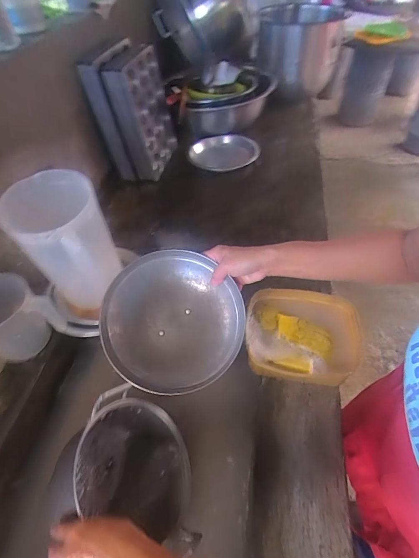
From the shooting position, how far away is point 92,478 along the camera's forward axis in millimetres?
576

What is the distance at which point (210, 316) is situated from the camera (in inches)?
20.59

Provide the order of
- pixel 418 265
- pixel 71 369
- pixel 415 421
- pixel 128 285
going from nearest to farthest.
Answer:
pixel 415 421, pixel 418 265, pixel 128 285, pixel 71 369

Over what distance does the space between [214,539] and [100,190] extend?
2.871 feet

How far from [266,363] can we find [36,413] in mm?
469

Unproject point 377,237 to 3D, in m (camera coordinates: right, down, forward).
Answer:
(0.232, -0.057, 0.445)

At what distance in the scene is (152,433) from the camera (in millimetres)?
636

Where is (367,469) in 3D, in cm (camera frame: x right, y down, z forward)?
(28.8, 34.9, 58.7)

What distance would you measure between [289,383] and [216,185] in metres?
0.64

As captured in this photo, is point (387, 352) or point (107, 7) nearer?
point (107, 7)

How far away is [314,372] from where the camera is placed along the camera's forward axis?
0.53 meters

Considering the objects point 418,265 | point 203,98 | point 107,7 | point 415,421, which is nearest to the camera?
point 415,421

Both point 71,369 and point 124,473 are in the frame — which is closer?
point 124,473

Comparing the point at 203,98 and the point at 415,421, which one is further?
the point at 203,98

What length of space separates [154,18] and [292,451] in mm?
1472

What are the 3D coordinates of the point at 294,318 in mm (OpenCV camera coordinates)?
(162, 76, 613)

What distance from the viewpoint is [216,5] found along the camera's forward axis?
130.5 centimetres

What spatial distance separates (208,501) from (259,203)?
737 millimetres

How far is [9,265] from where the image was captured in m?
0.68

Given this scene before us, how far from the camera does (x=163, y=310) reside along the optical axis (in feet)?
1.70

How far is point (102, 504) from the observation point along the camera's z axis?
1.783 feet

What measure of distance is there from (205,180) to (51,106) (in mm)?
440

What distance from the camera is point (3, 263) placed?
67.3 centimetres
